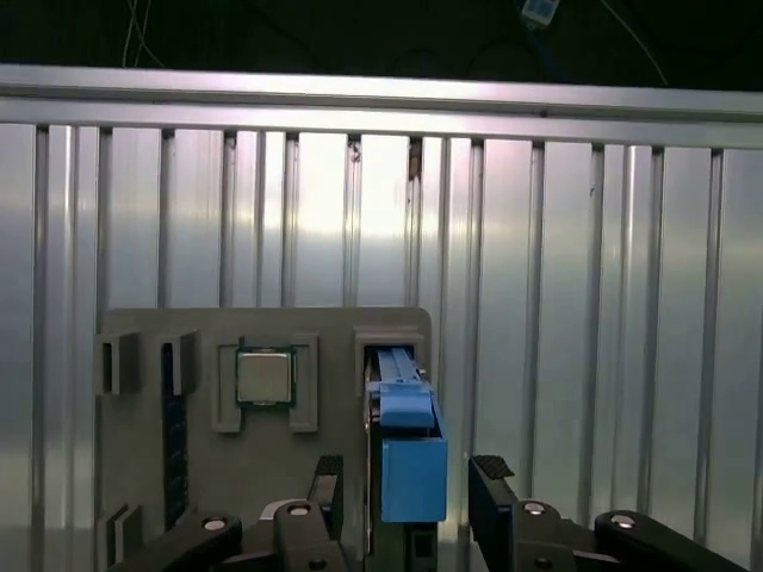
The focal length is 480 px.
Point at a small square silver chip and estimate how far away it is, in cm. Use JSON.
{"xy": [264, 377], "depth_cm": 28.6}
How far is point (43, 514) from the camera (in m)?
0.307
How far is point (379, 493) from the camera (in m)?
0.151
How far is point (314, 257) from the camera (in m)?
0.307
